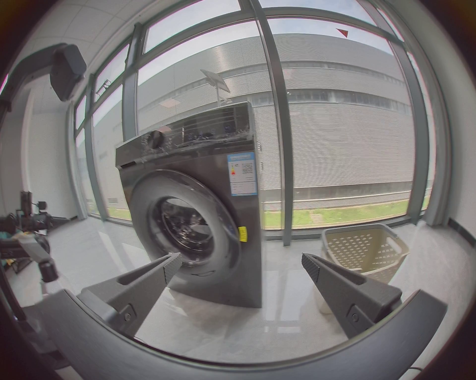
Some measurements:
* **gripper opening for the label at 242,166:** 6.7 cm
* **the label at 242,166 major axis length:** 10.7 cm
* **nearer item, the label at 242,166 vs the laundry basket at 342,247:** the label
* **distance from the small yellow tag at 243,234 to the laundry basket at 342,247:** 54.2 cm
